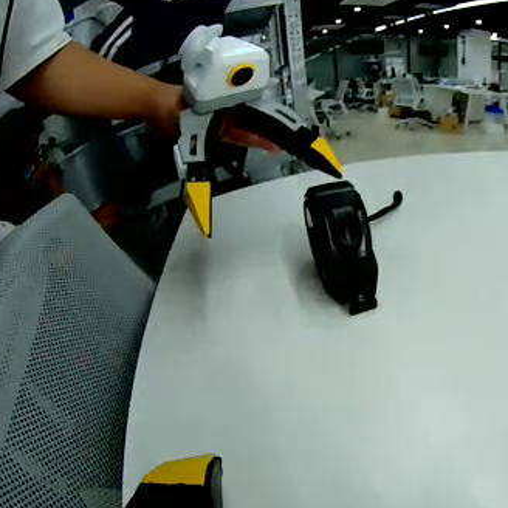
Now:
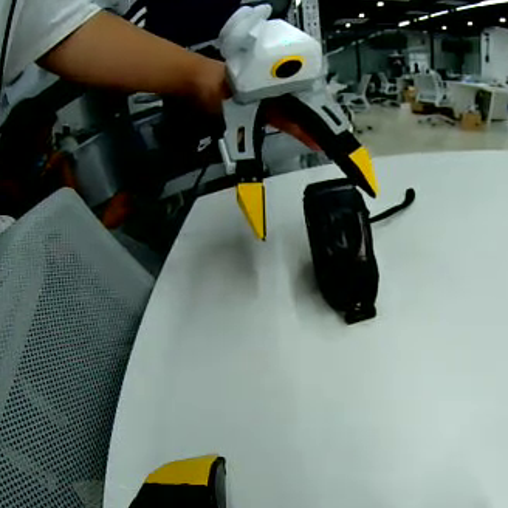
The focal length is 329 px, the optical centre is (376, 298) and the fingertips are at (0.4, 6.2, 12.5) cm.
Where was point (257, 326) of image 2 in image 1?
[260, 323]
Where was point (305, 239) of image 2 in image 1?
[305, 238]
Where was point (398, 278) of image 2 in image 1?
[393, 274]
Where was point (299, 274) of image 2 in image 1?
[300, 272]
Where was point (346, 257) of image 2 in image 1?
[346, 254]
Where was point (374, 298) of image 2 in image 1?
[375, 290]
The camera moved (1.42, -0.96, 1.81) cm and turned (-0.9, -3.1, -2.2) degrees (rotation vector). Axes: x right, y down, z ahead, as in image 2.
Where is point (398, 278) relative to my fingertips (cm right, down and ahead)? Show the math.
In image 1: (393, 274)
Lens distortion: small
Corrected for the turn = (393, 274) rotated by (0.9, 3.1, 2.2) degrees = (412, 270)
Disparity in x = 412 − 398 = 14 px
Pixels from centre = 412 − 376 = 36 px
Depth = (focal length × move right − pixels from centre × move ahead) ÷ disparity = (329 × 1.42 − 36 × 1.81) ÷ 14 = (467.18 − 65.16) ÷ 14 = 402.02 ÷ 14 = 28.7 cm
Right of the camera = (x − centre x) × depth ÷ focal length = (398 − 376) × 28.7 ÷ 329 = 1.9 cm
Down from the camera = (y − centre y) × depth ÷ focal length = (278 − 298) × 28.7 ÷ 329 = -1.7 cm
Offset = (right, down, depth) − fingertips = (1.9, -1.7, 28.7) − (0.4, 6.2, 12.5) = (1.5, -7.9, 16.2) cm
If I closed now, would that point be between the fingertips? no
